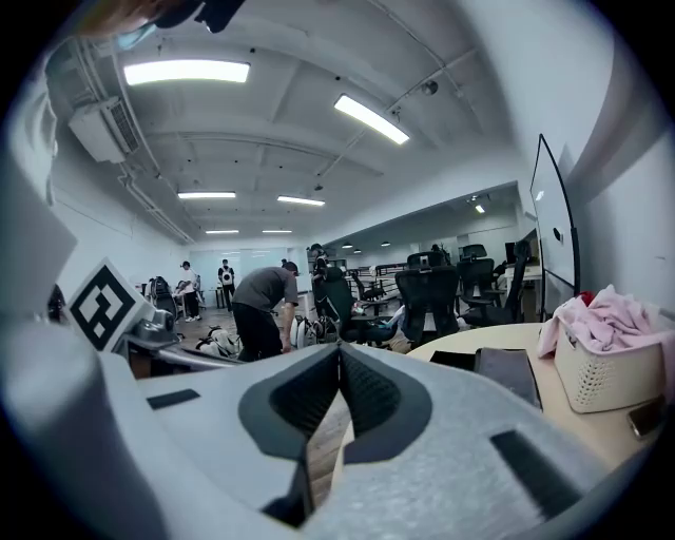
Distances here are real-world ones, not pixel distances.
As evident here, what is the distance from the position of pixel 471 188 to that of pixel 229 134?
4.164m

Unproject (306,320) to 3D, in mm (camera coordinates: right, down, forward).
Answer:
(-465, 778, 2195)

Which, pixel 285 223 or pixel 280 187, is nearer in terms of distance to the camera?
pixel 280 187

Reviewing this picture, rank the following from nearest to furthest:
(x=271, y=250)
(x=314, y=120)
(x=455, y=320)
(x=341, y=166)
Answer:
(x=455, y=320) < (x=314, y=120) < (x=341, y=166) < (x=271, y=250)

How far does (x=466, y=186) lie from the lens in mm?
2147

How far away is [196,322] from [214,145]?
14.121ft

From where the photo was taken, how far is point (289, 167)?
343.8 centimetres

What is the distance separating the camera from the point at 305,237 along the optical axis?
5.628 meters

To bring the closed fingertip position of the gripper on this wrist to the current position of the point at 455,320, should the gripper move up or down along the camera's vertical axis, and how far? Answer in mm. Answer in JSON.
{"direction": "down", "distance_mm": 406}

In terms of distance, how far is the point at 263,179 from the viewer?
12.343 ft

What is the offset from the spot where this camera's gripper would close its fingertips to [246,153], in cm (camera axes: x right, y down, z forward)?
(-195.1, -244.1, 256.7)

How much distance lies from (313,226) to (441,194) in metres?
4.263

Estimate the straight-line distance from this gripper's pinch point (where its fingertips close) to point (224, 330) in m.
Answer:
2.664

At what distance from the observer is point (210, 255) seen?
15.569 feet

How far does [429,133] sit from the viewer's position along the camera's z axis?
2046 millimetres

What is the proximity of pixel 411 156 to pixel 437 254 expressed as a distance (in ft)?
9.981

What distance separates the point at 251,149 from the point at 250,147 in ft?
0.220

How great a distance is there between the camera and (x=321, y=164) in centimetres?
345.9

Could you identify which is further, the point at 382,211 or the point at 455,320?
the point at 382,211

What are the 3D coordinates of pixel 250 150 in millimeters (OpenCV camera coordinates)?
(-1827, -2401, 2615)

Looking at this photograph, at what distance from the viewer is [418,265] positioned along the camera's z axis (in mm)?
1216

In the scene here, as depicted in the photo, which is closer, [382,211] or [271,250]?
[382,211]

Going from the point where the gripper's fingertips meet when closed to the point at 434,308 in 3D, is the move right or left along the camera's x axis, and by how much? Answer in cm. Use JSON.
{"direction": "right", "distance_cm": 80.0}

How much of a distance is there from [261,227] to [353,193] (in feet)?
11.461

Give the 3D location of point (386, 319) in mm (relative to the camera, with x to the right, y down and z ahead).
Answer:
(501, 556, 1582)

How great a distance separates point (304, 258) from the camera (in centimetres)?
537.6

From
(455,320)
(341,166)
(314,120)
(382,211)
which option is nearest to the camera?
(455,320)
